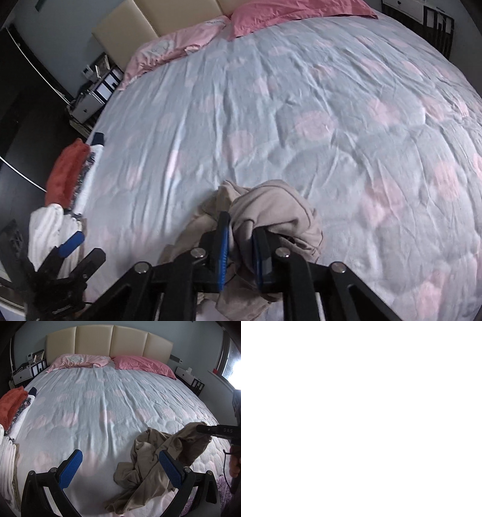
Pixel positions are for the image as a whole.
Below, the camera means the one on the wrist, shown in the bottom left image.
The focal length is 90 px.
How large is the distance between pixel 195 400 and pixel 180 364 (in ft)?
3.755

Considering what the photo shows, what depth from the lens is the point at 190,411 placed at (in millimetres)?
471

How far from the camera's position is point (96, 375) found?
1.965 ft

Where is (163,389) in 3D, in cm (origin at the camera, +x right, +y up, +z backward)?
(31.7, 24.2, -59.2)

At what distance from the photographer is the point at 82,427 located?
0.297m

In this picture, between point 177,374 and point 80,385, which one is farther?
point 177,374

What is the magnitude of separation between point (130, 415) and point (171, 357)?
157.7 centimetres

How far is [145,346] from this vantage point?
920mm

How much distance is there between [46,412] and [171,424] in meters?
0.552

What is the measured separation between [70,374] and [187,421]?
858 millimetres

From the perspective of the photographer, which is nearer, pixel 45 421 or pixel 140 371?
pixel 45 421

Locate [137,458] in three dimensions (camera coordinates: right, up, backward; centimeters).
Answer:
(4.4, -9.1, -22.5)

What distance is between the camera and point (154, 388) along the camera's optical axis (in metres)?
0.583

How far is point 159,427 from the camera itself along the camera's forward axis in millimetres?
345

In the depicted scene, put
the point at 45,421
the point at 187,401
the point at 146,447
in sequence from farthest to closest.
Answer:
the point at 187,401
the point at 45,421
the point at 146,447

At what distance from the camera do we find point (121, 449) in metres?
0.262

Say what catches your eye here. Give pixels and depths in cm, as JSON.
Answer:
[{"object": "crumpled beige garment", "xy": [144, 465], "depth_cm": 19.8}, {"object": "bed cover", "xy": [98, 405], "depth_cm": 38.2}]

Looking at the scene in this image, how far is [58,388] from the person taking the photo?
17.48 inches
